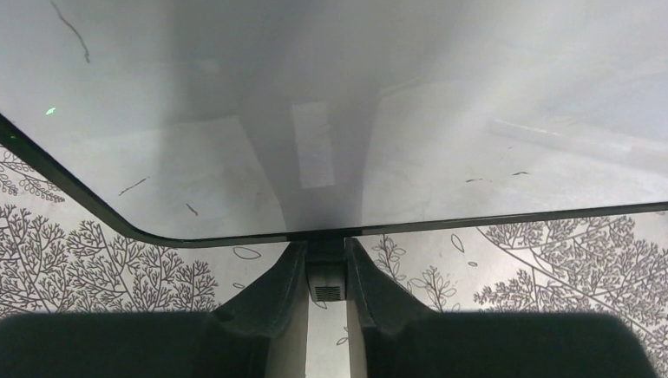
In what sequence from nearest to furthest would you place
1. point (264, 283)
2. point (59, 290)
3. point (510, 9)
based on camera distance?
point (510, 9) → point (264, 283) → point (59, 290)

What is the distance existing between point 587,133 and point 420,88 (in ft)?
0.149

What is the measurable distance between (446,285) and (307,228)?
2.73 inches

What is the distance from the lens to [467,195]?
108 mm

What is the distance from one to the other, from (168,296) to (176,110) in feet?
0.343

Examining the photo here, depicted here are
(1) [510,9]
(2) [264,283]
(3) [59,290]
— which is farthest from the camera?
(3) [59,290]

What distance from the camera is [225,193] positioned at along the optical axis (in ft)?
0.338

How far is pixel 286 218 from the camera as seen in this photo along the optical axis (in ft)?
0.385

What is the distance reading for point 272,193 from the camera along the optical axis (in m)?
0.103

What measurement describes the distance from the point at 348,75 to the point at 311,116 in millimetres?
13

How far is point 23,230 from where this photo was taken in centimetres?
14.8

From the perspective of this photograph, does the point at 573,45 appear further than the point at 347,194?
No

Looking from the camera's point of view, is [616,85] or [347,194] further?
[347,194]

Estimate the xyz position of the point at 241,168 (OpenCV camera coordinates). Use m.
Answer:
(-0.023, -0.005, 0.092)

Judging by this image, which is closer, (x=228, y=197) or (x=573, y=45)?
(x=573, y=45)

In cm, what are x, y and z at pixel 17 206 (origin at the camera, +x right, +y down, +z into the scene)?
(-12.6, 0.7, 14.7)

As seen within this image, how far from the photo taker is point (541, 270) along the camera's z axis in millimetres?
157

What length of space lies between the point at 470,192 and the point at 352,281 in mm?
43

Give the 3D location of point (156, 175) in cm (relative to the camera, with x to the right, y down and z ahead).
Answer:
(-4.5, -0.3, 9.4)

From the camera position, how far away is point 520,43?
6.4 cm

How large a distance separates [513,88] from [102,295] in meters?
0.164

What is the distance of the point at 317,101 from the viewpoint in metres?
0.073

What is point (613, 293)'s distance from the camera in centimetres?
15.9
